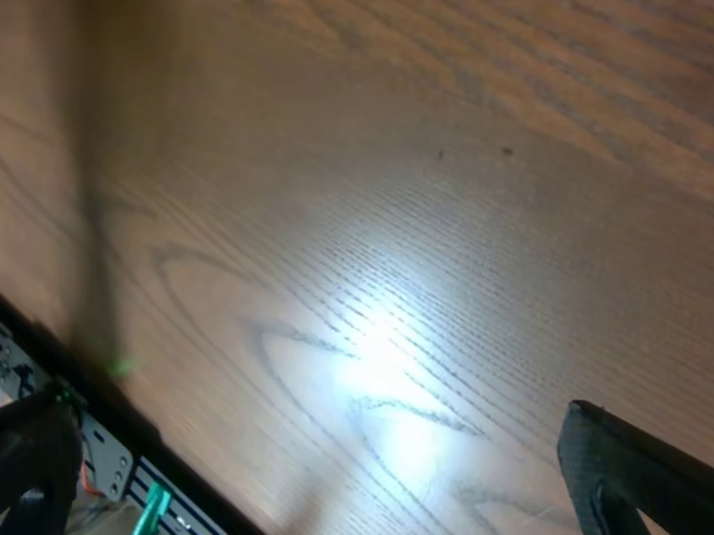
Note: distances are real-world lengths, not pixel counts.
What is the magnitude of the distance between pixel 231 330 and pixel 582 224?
0.264 meters

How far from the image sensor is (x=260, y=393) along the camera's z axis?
1.283 ft

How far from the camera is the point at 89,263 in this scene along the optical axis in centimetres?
44.7

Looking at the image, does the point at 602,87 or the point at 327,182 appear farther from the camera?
the point at 327,182

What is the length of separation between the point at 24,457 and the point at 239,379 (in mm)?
331

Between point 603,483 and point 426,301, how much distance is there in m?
0.239

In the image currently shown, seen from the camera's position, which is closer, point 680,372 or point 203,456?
point 680,372

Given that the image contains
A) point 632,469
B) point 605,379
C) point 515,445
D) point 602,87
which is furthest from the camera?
point 515,445

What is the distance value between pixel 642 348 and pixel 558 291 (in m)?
0.052

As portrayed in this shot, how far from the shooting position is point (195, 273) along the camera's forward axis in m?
0.396

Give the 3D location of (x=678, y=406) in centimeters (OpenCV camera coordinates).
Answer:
(17.3, 7.6, 27.7)

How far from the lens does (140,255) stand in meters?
0.418

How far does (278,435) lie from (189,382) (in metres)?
0.095

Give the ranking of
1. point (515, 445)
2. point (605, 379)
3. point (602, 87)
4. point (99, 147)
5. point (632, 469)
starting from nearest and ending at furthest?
point (632, 469) < point (602, 87) < point (605, 379) < point (515, 445) < point (99, 147)

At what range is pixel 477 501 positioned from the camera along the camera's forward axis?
333 mm

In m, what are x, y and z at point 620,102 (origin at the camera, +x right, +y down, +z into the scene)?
(0.136, -0.086, 0.263)

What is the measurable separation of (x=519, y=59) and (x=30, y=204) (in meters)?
0.467

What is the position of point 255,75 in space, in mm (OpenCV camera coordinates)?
(-73, -137, 341)

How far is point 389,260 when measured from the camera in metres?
0.327

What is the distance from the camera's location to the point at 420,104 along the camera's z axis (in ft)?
0.989

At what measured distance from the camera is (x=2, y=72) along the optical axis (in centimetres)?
45.1

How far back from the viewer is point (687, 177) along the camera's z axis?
257mm

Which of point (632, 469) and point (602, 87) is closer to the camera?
point (632, 469)
